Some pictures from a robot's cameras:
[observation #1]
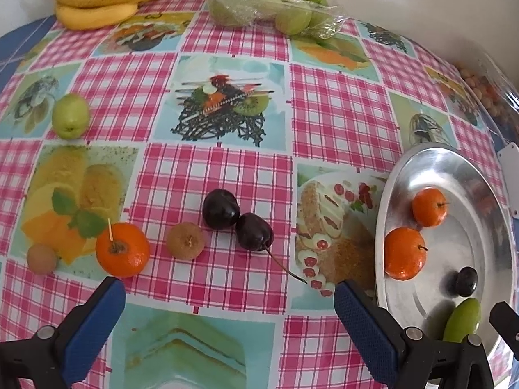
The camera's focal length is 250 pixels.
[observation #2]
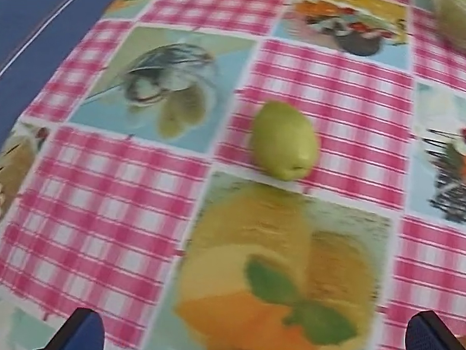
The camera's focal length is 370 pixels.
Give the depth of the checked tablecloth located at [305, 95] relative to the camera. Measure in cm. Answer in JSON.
{"answer_cm": 25.5}
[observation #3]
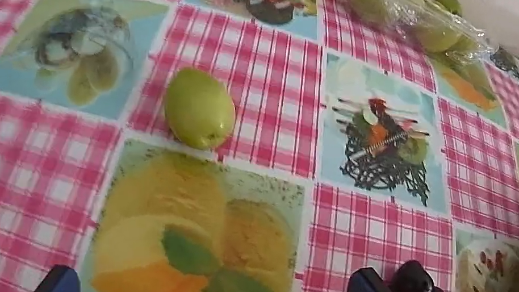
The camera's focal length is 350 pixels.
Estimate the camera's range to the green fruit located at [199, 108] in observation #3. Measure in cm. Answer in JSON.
{"answer_cm": 18.7}
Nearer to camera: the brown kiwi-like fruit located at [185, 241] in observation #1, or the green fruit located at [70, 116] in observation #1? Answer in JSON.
{"answer": "brown kiwi-like fruit"}
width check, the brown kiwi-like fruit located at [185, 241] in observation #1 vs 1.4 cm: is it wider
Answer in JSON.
{"answer": true}
